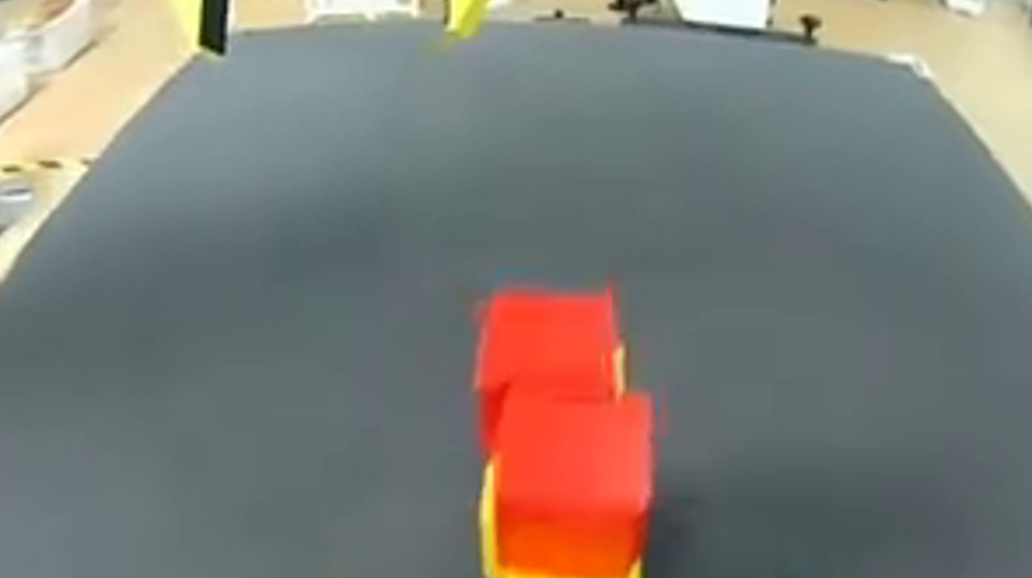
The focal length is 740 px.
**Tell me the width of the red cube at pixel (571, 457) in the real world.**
2.9 centimetres

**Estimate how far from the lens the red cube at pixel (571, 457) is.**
14.3 centimetres

